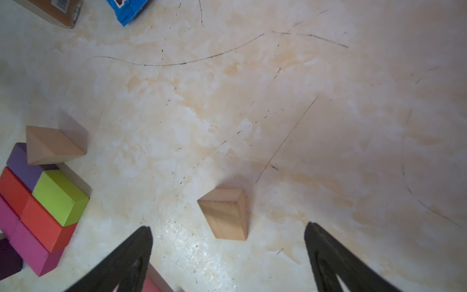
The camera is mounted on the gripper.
1. Side offset from my fingertips to the small tan triangle @ (x=224, y=215)?
0.3 cm to the left.
2. How far ahead of the fingertips, along the gripper's axis, is the small tan triangle @ (x=224, y=215)?
2.6 cm.
